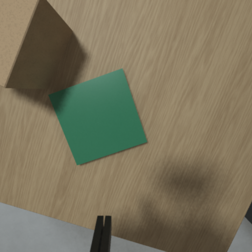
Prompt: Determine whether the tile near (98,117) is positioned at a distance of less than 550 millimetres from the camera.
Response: Yep.

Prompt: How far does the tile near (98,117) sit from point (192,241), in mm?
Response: 217 millimetres.

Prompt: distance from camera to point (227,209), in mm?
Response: 274 millimetres.

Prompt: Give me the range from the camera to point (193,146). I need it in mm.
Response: 258 millimetres.

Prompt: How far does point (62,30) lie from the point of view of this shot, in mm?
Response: 203 millimetres.

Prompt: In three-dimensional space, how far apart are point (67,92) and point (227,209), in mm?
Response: 258 millimetres.

